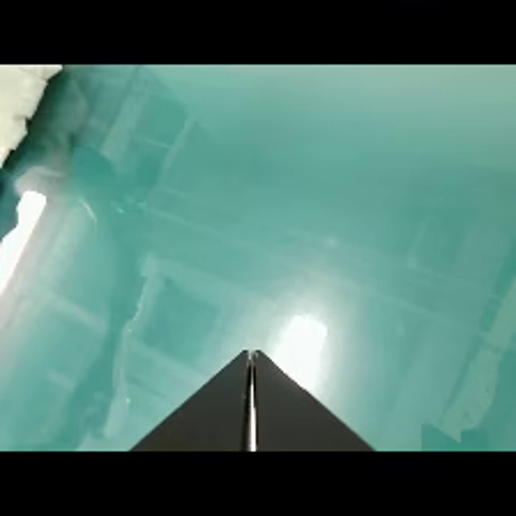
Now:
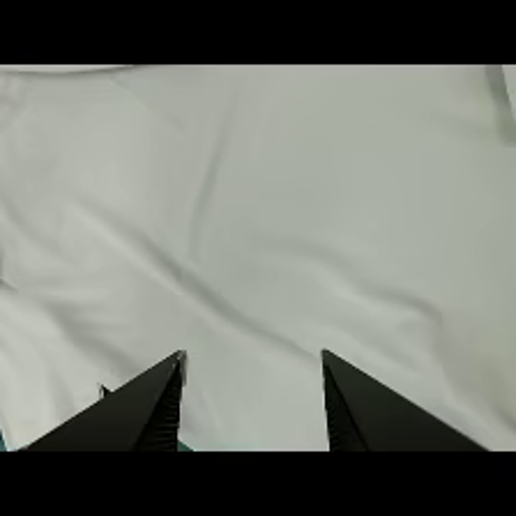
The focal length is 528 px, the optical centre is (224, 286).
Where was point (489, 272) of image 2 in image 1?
out of view
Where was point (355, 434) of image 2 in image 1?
on the gripper
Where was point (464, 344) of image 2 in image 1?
out of view
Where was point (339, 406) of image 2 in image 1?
on the gripper
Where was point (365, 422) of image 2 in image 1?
on the gripper
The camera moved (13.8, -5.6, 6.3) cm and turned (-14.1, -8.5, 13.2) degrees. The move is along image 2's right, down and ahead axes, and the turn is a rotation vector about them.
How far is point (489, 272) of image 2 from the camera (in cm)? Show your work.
Same point in image 1: out of view, so can't triangulate
Depth ≈ 32.6 cm
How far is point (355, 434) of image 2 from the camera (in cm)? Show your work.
Same point in image 1: it moves with the camera, so can't triangulate
Depth ≈ 12.8 cm
